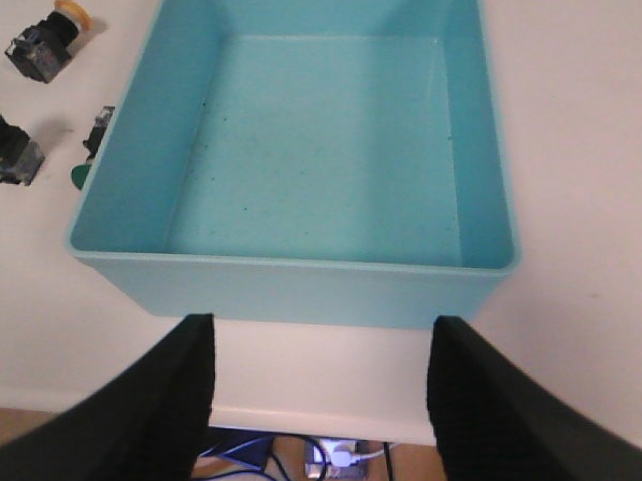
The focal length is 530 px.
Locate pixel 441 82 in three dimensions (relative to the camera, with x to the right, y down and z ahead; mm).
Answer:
(107, -140, 468)

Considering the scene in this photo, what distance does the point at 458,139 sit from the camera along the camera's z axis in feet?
1.330

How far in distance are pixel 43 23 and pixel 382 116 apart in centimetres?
33.1

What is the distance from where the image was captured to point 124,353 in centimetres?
35.9

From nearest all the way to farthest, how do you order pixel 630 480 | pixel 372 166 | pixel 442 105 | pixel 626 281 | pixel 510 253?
pixel 630 480 < pixel 510 253 < pixel 626 281 < pixel 372 166 < pixel 442 105

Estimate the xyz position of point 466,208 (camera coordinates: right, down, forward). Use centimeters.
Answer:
(10.1, -2.2, 36.8)

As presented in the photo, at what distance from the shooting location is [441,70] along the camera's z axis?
476mm

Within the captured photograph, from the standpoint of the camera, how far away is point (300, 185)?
416 mm

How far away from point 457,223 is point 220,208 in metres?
0.179

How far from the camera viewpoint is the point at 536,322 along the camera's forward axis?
0.356m

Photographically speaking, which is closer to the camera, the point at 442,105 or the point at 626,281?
the point at 626,281

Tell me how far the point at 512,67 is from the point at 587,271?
21.0 cm

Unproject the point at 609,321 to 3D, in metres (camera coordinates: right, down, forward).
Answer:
(0.191, 0.053, 0.355)

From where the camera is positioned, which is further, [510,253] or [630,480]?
[510,253]

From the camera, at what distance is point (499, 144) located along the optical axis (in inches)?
11.88

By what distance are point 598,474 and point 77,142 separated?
0.483 m

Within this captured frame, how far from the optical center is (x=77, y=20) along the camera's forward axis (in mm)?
510

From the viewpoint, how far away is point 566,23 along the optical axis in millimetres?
509

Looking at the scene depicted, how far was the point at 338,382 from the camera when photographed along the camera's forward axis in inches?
13.40

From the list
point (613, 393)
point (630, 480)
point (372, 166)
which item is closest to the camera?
point (630, 480)

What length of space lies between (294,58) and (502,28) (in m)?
0.204

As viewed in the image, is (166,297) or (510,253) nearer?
(510,253)

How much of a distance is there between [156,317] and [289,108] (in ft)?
0.696
